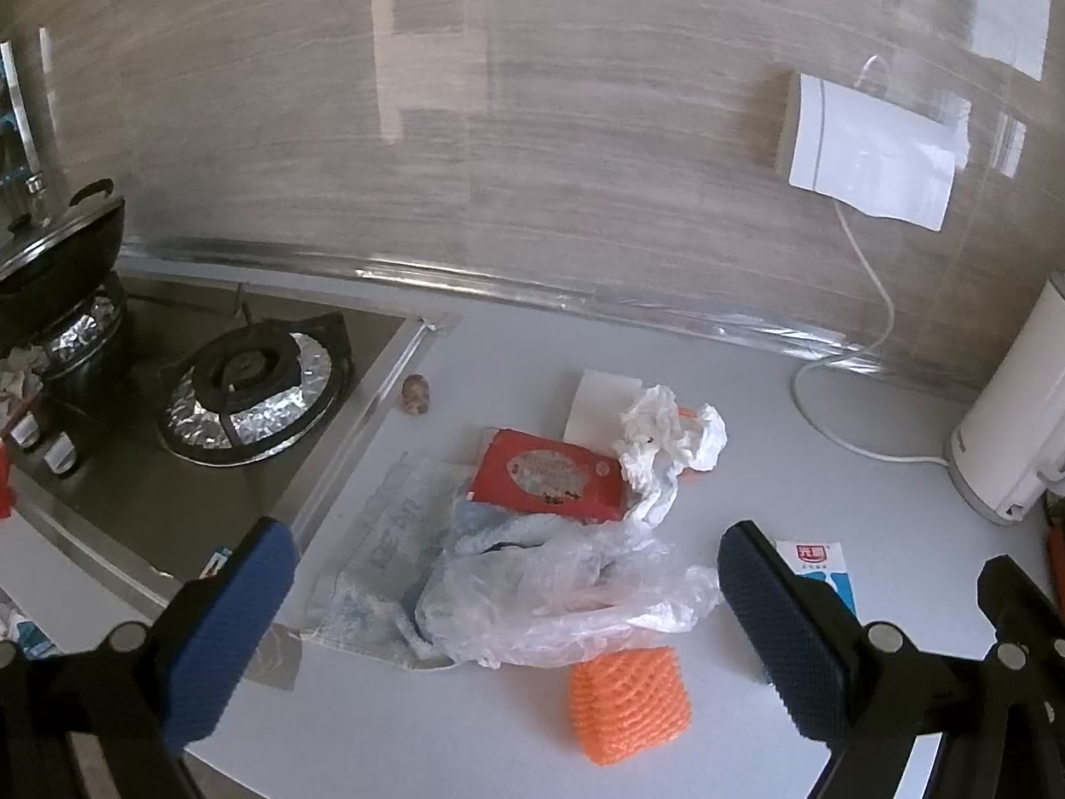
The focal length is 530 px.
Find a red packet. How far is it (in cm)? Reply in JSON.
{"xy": [526, 472], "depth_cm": 41.6}
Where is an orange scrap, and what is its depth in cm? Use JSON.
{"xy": [630, 703], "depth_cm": 26.7}
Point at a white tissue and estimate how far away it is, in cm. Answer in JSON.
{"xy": [664, 441], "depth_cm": 38.2}
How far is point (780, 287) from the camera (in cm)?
53.4
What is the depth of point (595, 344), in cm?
58.0
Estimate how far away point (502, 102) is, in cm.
49.1
